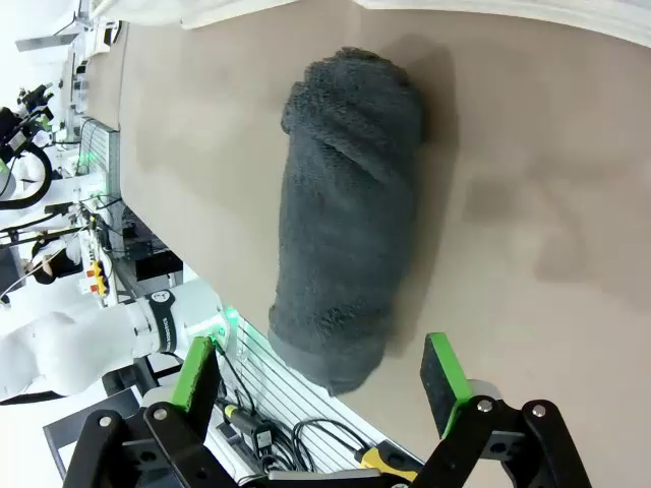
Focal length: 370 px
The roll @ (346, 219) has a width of 7.8 centimetres.
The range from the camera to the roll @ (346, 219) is 18.8 centimetres.
